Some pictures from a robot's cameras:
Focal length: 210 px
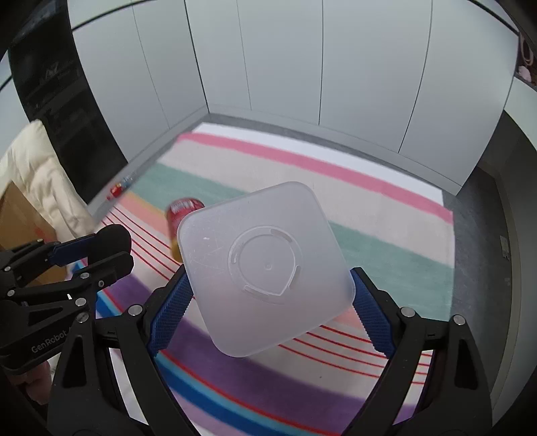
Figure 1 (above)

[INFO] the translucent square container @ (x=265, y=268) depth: 10.1cm
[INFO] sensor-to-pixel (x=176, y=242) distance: 20.1cm
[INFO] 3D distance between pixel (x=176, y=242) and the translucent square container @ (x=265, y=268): 13.8cm
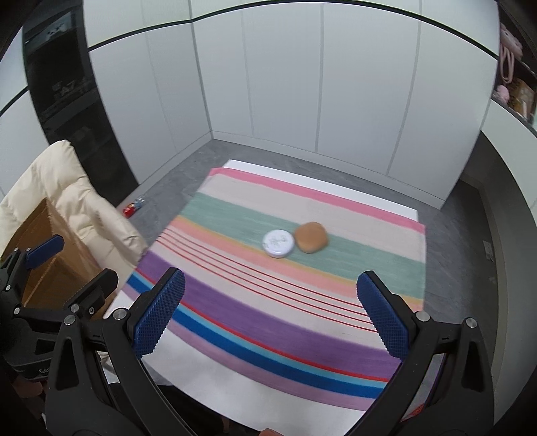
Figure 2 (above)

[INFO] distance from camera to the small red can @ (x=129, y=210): 108.2cm
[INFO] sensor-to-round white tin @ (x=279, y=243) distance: 38.2cm
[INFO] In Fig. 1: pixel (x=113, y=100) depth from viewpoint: 77.0cm
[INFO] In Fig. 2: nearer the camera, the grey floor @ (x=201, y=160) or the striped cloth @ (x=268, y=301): the striped cloth
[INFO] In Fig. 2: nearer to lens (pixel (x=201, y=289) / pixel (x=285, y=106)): pixel (x=201, y=289)
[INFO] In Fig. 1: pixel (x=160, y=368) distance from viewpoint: 16.1cm
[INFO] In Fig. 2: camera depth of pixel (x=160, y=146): 121.9cm
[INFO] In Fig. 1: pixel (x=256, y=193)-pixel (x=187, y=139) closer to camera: pixel (x=256, y=193)
